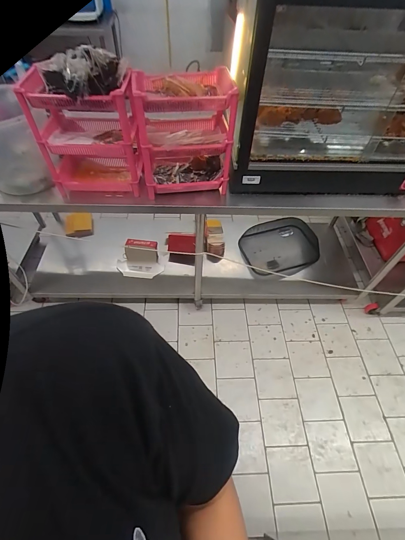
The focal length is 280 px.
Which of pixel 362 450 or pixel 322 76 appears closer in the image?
pixel 322 76

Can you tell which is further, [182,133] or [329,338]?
[329,338]

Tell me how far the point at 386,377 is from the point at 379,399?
0.450 feet

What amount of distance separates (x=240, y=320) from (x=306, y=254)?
1.802ft

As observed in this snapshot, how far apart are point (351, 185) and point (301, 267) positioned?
72.5 centimetres

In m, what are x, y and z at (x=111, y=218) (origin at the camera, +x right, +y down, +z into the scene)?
(-0.682, -0.387, 2.111)

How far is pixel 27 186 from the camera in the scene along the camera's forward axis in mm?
1033

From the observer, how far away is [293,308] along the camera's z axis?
1.699 meters

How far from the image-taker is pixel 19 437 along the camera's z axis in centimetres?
15.7

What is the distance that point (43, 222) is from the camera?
193.9cm

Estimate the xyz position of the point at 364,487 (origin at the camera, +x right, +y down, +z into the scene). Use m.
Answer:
(0.688, 0.920, 1.196)

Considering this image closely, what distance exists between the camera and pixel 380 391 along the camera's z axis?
1.424 metres

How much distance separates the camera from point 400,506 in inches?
45.47

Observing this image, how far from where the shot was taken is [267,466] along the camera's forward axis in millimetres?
1239

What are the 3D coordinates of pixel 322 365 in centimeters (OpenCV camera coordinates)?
(63.8, 50.7, 149.6)

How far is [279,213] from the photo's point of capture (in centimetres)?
104.9

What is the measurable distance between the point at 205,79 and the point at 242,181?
0.346 m

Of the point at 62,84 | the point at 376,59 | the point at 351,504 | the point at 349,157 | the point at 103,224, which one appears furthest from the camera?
the point at 103,224

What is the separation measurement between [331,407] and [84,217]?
1.802 metres

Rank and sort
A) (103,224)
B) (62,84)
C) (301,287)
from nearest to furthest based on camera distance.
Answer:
1. (62,84)
2. (301,287)
3. (103,224)

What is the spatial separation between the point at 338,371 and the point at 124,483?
5.101 feet

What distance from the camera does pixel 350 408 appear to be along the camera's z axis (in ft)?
4.480

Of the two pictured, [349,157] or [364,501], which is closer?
[349,157]
